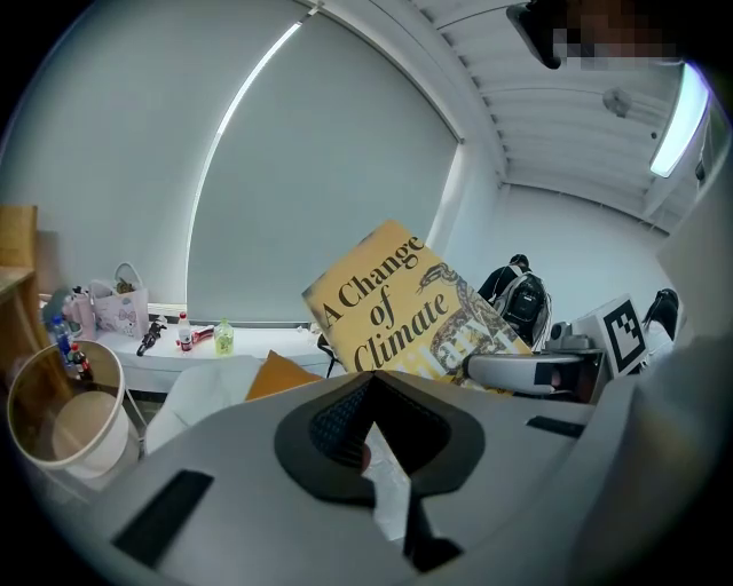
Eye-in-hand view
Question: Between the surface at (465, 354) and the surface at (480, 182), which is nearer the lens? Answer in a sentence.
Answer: The surface at (465, 354) sits closer.

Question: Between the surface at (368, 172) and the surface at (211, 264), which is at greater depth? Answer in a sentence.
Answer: My answer is the surface at (368, 172).

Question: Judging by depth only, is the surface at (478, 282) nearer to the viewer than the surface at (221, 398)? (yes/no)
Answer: no

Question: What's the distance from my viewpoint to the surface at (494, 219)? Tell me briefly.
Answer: Close to 187.5 centimetres.

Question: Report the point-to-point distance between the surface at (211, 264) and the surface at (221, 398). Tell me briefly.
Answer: Roughly 61.0 centimetres.

